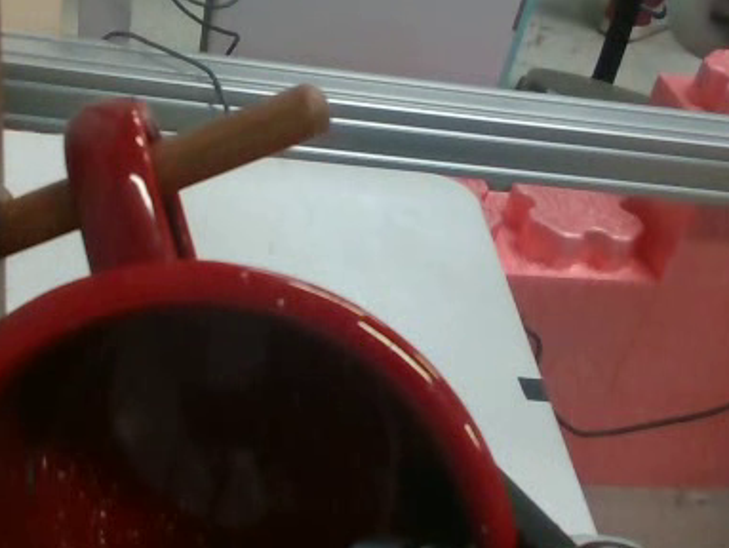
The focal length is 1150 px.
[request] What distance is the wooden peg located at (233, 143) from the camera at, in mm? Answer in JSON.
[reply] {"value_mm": 184}
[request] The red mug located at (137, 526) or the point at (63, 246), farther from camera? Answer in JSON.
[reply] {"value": "point at (63, 246)"}
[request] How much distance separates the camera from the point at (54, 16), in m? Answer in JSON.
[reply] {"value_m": 1.020}
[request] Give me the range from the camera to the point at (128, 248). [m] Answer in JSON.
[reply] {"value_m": 0.165}
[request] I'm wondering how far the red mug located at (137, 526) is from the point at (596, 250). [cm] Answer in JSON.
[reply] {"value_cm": 103.7}
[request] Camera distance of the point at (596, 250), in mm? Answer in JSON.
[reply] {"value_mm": 1189}
